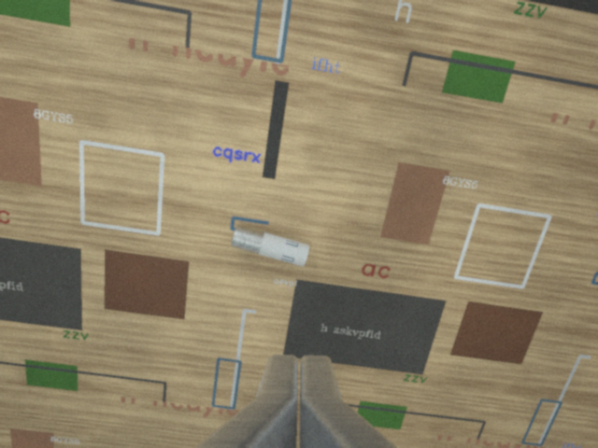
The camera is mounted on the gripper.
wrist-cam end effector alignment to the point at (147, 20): left 0.124 m and up 0.154 m
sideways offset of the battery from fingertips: left 0.028 m
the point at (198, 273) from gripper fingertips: 0.270 m
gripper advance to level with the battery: 0.221 m
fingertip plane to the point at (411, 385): 0.249 m
